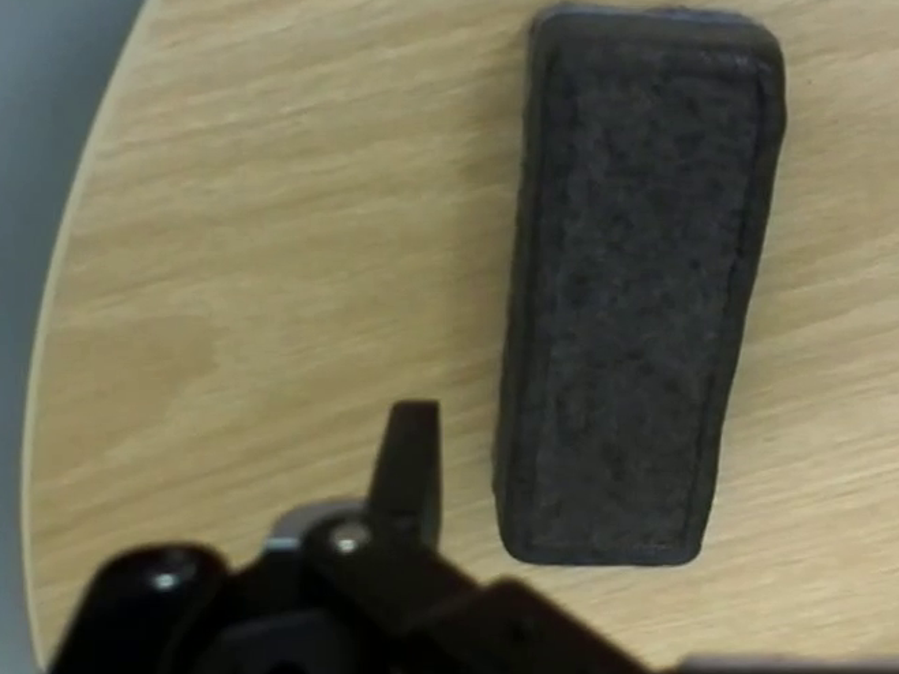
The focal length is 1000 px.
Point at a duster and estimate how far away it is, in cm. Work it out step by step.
Location: (640, 289)
Edge pixels: (618, 565), (661, 9)
Apparent size = sqrt((661 - 618)^2 + (565 - 9)^2) = 558 px
Physical size ≈ 13.1 cm
Depth = focal length * physical size / apparent size = 1000 * 13.1 / 558 = 23.5 cm
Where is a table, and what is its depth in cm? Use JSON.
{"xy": [278, 243], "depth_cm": 22.8}
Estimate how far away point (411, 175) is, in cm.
22.2
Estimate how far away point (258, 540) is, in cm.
26.8
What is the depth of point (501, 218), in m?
0.228
